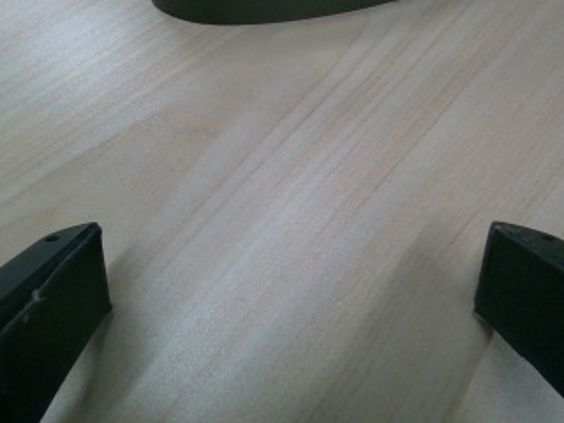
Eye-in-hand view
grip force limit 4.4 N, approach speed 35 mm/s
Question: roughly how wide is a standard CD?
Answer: A standard CD is about 12 cm across.

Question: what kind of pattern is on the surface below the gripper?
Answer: streaky wood grain

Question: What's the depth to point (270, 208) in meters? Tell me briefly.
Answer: Looks like 0.117 m.

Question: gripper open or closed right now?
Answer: open

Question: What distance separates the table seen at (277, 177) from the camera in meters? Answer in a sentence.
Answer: The depth is 0.122 m.

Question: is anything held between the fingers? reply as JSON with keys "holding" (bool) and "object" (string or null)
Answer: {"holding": false, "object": null}

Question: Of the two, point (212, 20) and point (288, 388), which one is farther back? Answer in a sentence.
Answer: Point (212, 20) is more distant.

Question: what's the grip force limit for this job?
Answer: 4.4 N

